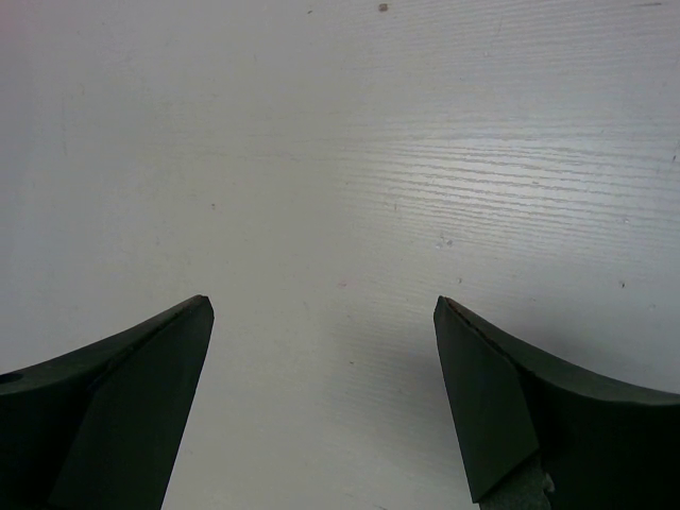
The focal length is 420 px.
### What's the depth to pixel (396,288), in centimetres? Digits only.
26.3

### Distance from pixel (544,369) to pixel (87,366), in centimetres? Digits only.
9.3

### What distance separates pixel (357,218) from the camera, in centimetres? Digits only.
27.4

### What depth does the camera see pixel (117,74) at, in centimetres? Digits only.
37.9

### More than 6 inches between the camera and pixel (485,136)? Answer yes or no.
yes

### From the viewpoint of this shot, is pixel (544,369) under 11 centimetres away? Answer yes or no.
yes

